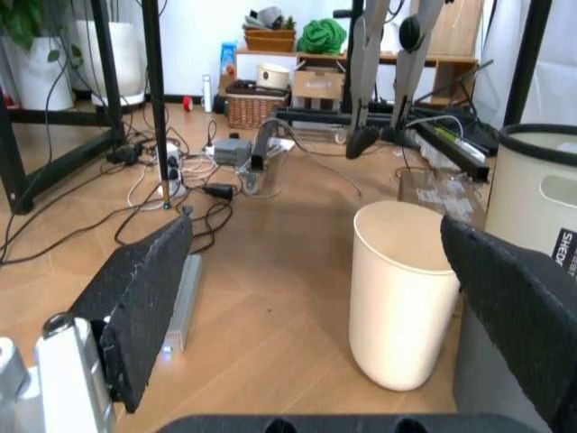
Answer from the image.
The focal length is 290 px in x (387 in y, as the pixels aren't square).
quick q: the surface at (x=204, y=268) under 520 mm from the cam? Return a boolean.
false

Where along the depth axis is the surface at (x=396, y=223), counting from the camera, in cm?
In camera coordinates, the surface at (x=396, y=223) has a depth of 66.8 cm.

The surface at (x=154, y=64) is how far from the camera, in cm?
Looking through the camera, the surface at (x=154, y=64) is about 93.8 cm away.

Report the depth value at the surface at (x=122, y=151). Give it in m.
The surface at (x=122, y=151) lies at roughly 1.568 m from the camera.

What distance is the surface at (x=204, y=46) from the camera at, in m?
The depth of the surface at (x=204, y=46) is 2.469 m.

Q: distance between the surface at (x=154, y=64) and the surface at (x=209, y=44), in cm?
A straight line from the surface at (x=154, y=64) to the surface at (x=209, y=44) would be 170.4 cm long.

